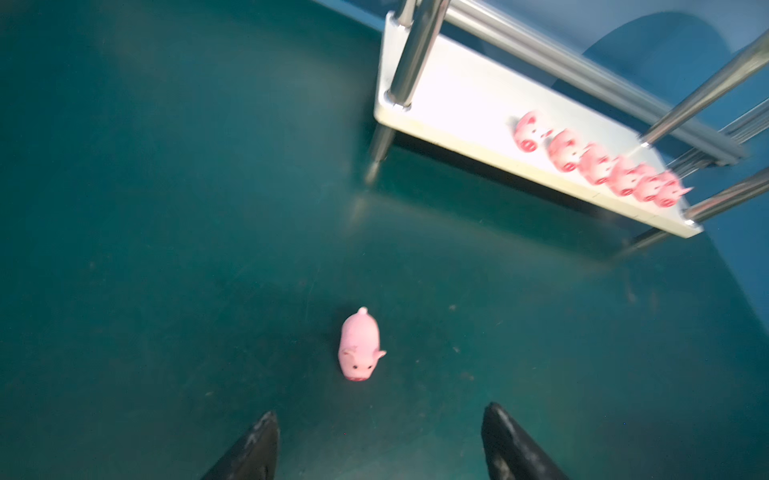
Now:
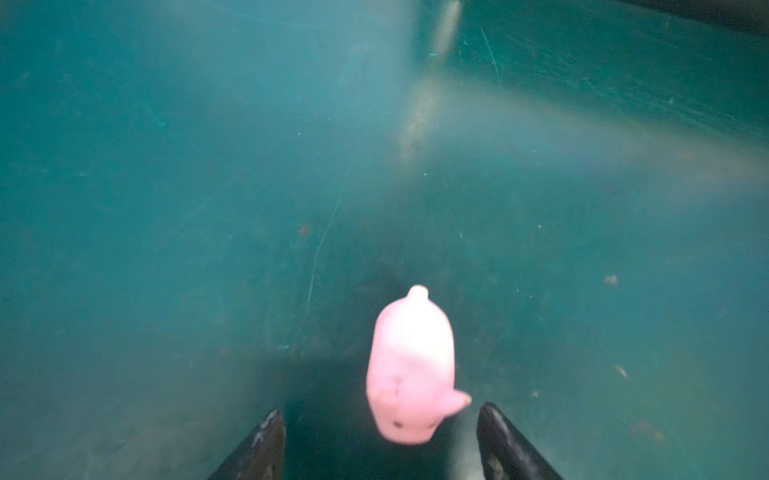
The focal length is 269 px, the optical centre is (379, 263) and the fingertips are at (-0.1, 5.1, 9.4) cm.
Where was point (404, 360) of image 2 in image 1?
[357, 338]
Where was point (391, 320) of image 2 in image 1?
[351, 321]
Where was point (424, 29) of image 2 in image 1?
[360, 175]
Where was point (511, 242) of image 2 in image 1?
[406, 289]
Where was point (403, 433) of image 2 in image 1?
[357, 372]
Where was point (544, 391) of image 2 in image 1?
[421, 360]
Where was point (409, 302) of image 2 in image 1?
[358, 314]
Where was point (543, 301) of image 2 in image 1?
[421, 317]
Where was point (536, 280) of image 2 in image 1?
[418, 308]
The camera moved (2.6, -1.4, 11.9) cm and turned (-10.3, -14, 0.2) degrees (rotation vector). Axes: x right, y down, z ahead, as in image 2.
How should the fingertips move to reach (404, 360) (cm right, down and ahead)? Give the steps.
Same point in image 1: (357, 338)
Lens distortion: small, but non-square pixels can throw off triangulation
Depth ~ 8.8 cm
Right of the camera ~ 0.8 cm
Down from the camera ~ 3.0 cm
Offset = (right, down, depth) - fingertips = (0.8, 3.0, 8.8) - (-0.1, 5.1, 9.4) = (0.9, -2.1, -0.6) cm
Would closing now pinch that exact spot? no
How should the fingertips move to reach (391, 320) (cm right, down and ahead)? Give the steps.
Same point in image 1: (351, 321)
Lens distortion: small, but non-square pixels can throw off triangulation
Depth ~ 9.6 cm
Right of the camera ~ 0.5 cm
Down from the camera ~ 1.9 cm
Offset = (right, down, depth) - fingertips = (0.5, 1.9, 9.6) - (-0.1, 5.1, 9.4) = (0.6, -3.2, 0.2) cm
Would closing now pinch that exact spot? no
